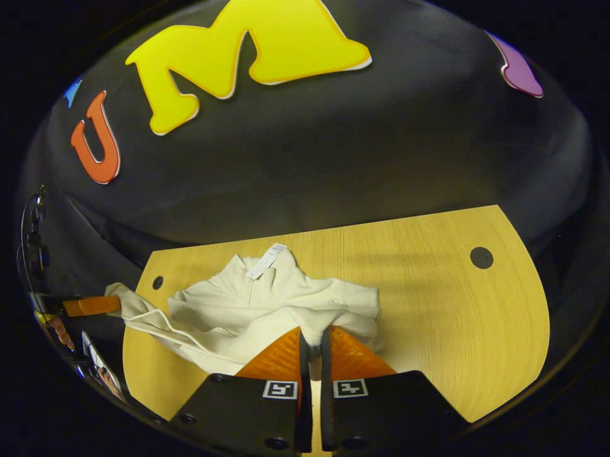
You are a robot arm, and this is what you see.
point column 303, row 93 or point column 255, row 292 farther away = point column 255, row 292
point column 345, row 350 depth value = 8.9 centimetres
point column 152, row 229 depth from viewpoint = 50.2 centimetres
